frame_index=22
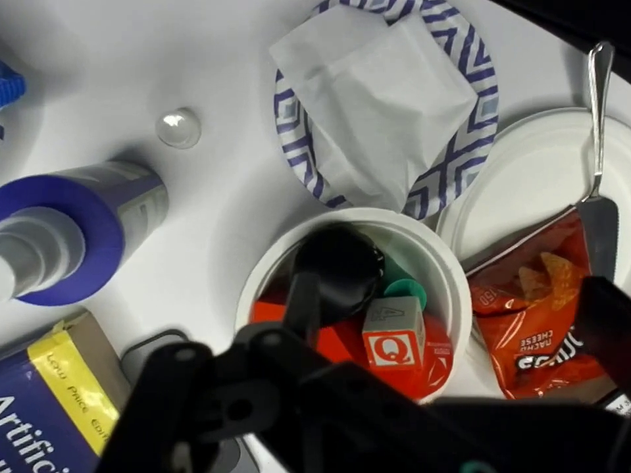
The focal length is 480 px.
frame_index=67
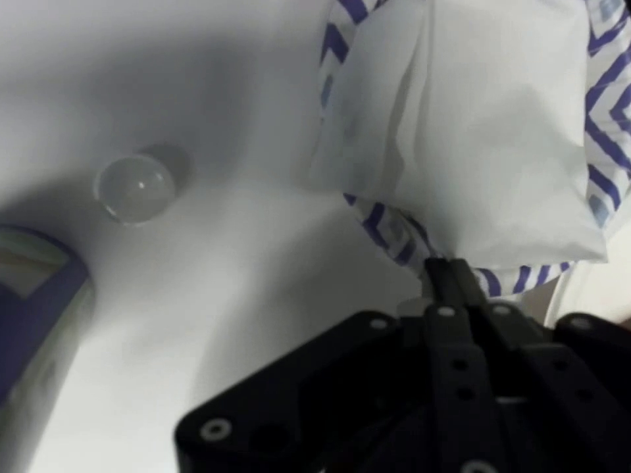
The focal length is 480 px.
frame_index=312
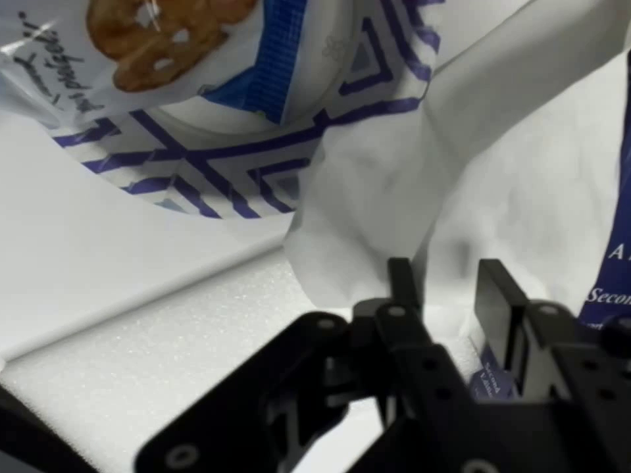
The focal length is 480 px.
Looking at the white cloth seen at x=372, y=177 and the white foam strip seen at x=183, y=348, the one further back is the white foam strip.
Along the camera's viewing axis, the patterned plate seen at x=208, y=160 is 200 millimetres out.
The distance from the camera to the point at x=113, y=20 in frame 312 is 131 millimetres.
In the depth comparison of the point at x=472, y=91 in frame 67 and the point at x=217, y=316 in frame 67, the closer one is the point at x=472, y=91 in frame 67.
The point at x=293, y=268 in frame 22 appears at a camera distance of 273 millimetres.
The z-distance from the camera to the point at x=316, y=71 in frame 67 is 185 millimetres.
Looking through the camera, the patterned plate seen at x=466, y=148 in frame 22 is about 321 millimetres away.
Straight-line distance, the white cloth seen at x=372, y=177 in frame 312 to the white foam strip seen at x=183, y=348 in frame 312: 150 millimetres.
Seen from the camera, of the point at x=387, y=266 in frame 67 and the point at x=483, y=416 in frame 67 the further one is the point at x=387, y=266 in frame 67.
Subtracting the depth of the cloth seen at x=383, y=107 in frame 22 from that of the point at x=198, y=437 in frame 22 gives -199 millimetres.
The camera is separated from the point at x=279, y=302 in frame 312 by 245 millimetres.
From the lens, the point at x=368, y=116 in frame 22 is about 294 millimetres away.
